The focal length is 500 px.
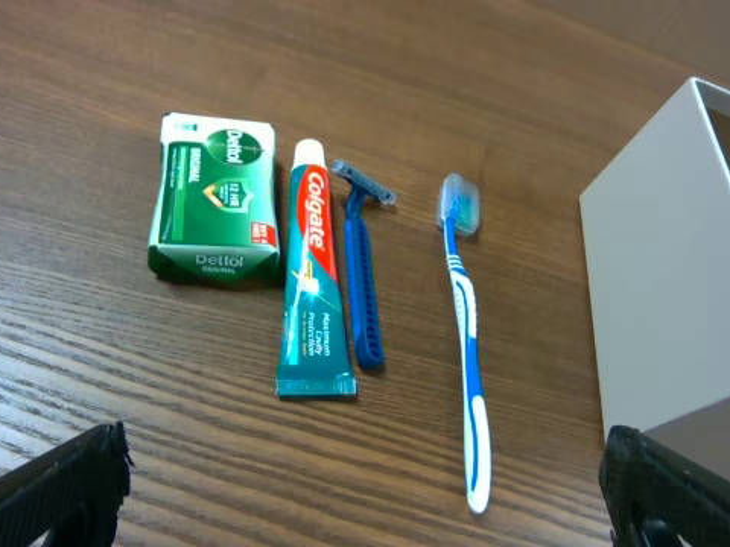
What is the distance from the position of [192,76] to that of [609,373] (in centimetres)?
29.9

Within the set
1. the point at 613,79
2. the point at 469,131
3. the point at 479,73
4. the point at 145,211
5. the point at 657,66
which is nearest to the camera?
the point at 145,211

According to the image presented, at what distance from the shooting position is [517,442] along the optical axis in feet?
0.749

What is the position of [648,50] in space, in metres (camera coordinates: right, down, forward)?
(0.319, -0.251, 0.548)

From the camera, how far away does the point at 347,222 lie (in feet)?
0.874

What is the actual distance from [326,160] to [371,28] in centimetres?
17.2

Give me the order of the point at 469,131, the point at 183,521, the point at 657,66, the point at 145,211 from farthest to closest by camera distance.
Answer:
the point at 657,66 → the point at 469,131 → the point at 145,211 → the point at 183,521

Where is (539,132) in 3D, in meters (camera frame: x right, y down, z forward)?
(0.137, -0.110, 0.386)

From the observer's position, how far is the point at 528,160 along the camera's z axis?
14.20 inches

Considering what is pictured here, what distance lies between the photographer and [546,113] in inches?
16.03

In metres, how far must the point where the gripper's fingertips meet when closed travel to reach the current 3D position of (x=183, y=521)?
0.115

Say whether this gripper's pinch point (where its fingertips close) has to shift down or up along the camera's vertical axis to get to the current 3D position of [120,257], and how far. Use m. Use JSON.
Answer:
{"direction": "up", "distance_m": 0.041}

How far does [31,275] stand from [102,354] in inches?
1.93

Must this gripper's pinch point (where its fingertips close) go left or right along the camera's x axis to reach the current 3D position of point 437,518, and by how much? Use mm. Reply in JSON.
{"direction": "right", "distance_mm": 30}

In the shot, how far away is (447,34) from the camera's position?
43.8cm

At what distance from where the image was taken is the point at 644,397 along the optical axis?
224 mm

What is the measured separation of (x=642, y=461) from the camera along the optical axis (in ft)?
0.266

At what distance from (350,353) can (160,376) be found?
82 millimetres

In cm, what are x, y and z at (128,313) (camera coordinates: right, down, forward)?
(-10.1, 1.7, 21.1)

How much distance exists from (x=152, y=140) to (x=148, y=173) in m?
0.026

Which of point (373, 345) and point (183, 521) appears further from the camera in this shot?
point (373, 345)

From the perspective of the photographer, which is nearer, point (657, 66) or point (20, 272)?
point (20, 272)

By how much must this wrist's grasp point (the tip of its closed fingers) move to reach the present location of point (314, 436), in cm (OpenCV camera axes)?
(-2.1, 3.3, 10.8)

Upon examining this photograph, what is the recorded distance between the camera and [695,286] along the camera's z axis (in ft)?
0.698

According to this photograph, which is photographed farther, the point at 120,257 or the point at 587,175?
the point at 587,175

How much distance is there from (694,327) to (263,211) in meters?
0.195

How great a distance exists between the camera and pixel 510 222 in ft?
1.033
